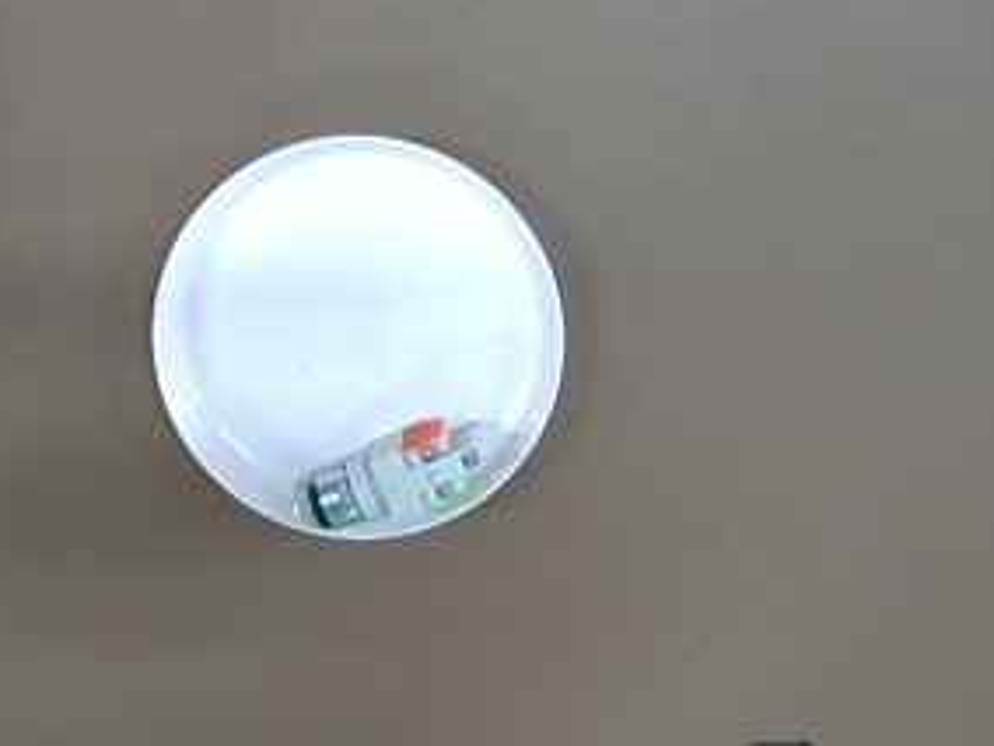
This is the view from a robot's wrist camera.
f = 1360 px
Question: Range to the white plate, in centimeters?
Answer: 61.7

